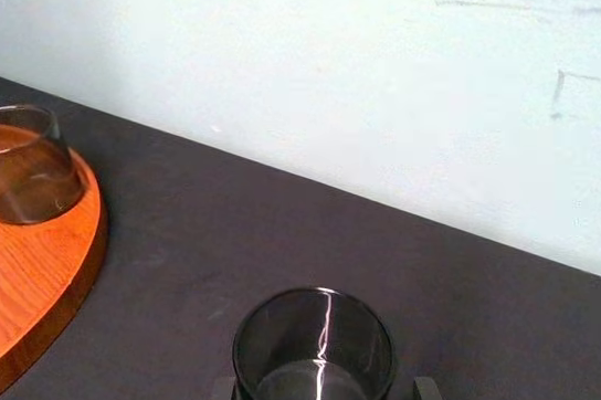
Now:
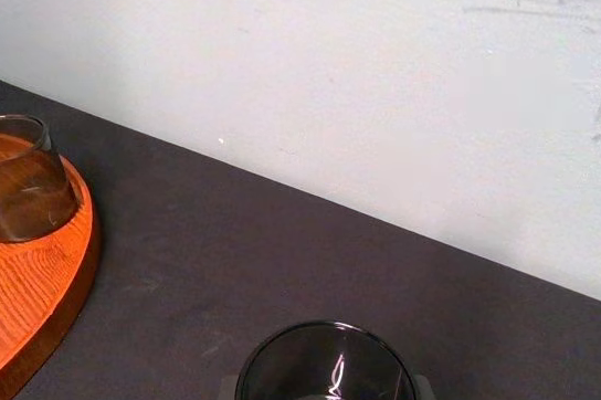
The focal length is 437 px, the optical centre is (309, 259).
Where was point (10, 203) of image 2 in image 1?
[22, 188]
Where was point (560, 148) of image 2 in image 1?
[525, 126]
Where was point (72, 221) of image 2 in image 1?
[79, 204]
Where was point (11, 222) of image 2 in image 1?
[23, 206]
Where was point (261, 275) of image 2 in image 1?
[258, 249]
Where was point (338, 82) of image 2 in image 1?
[325, 71]
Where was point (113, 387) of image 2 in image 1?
[128, 347]
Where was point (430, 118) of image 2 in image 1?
[409, 103]
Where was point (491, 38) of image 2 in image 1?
[460, 28]
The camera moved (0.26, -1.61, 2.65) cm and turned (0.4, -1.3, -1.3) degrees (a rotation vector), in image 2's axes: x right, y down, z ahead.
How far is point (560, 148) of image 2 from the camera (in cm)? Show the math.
Same point in image 1: (525, 126)
Lens distortion: small
Corrected for the turn = (525, 126) rotated by (-0.4, 1.3, 1.3) degrees = (540, 133)
Disparity in x = 540 − 560 = -20 px
Pixels from centre = 540 − 309 = 231 px
Depth = (focal length × move right − pixels from centre × move ahead) ÷ disparity = (437 × 0.26 − 231 × 2.65) ÷ (-20) = (113.62 − 612.15) ÷ (-20) = -498.53 ÷ (-20) = 24.9 cm
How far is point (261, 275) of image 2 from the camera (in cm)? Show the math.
Same point in image 1: (258, 249)
Lens distortion: small
Corrected for the turn = (258, 249) rotated by (-0.4, 1.3, 1.3) degrees = (268, 251)
Disparity in y = 251 − 275 = -24 px
Pixels from centre = 251 − 259 = -8 px
Depth = (focal length × move down − pixels from centre × move ahead) ÷ disparity = (437 × (-1.61) − (-8) × 2.65) ÷ (-24) = (-703.57 − (-21.2)) ÷ (-24) = -682.37 ÷ (-24) = 28.4 cm
